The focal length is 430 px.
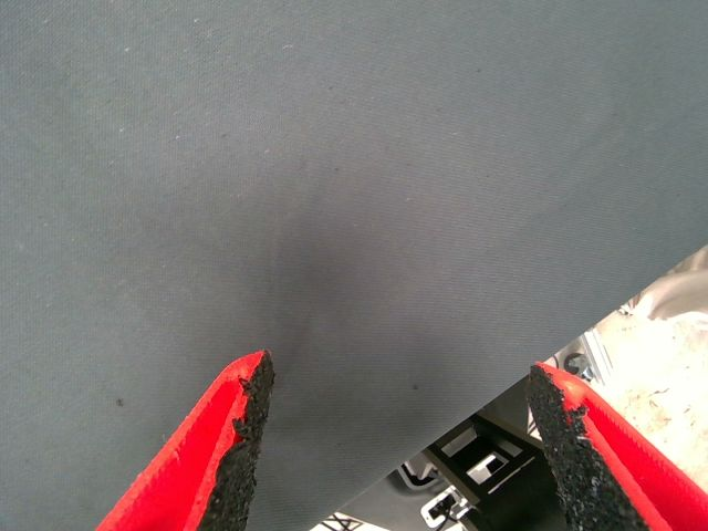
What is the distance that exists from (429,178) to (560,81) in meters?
0.070

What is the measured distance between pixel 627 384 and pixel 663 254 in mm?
1353

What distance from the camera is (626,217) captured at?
0.193 m

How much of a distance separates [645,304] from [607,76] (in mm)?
1265

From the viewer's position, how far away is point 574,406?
80 mm

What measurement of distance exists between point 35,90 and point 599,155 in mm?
205

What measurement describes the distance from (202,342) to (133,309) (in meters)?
0.024

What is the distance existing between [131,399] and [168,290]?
3.9 cm

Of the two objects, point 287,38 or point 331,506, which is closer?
point 287,38

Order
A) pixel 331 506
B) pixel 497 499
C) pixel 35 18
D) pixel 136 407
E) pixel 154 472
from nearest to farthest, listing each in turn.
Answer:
pixel 154 472, pixel 35 18, pixel 136 407, pixel 331 506, pixel 497 499

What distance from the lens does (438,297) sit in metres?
0.170

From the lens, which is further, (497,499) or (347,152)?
(497,499)

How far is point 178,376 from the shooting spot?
14.4cm

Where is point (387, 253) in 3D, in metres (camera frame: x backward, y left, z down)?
(-0.161, -0.010, -0.006)

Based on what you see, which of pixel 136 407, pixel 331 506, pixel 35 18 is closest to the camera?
pixel 35 18

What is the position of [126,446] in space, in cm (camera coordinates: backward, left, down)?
(-14.2, 7.9, 5.9)

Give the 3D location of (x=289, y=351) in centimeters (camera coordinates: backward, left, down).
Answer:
(-15.5, 2.6, 2.9)

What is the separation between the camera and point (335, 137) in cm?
14.9

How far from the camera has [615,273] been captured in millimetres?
196

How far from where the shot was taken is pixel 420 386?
173mm

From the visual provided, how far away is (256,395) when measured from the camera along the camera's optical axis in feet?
0.298

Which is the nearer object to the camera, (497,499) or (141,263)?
(141,263)

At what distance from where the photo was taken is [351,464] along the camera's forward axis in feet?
0.552
